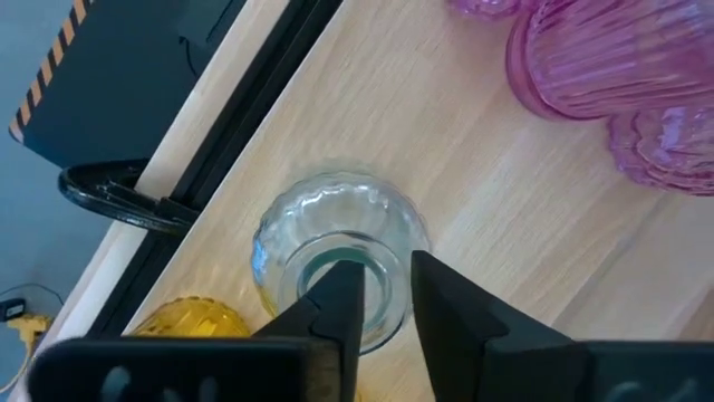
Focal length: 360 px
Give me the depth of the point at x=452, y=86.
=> Roughly 18.1 centimetres.
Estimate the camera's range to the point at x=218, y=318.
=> Roughly 17.7 centimetres.
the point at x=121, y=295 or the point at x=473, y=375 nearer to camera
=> The point at x=473, y=375.
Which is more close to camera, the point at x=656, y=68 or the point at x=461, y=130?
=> The point at x=656, y=68.
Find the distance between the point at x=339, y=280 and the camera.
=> Roughly 8.2 centimetres.
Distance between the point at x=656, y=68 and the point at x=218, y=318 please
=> Roughly 20.4 centimetres.
